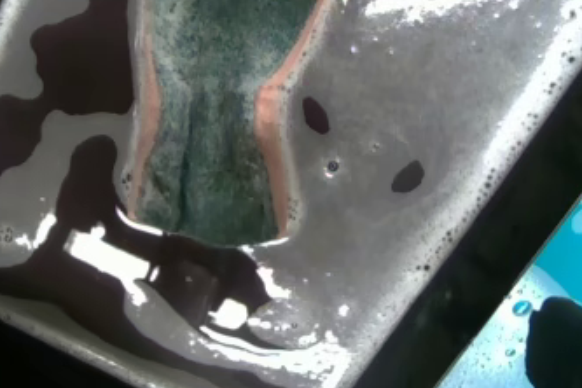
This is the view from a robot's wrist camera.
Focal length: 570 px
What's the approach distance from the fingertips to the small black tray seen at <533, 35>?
About 10.4 centimetres, forward only.
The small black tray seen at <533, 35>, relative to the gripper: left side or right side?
My answer: right.
